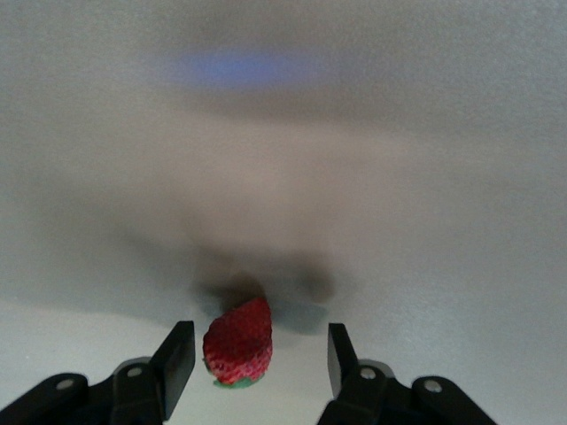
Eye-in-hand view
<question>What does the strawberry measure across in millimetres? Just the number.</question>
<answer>29</answer>
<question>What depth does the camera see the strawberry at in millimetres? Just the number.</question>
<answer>143</answer>
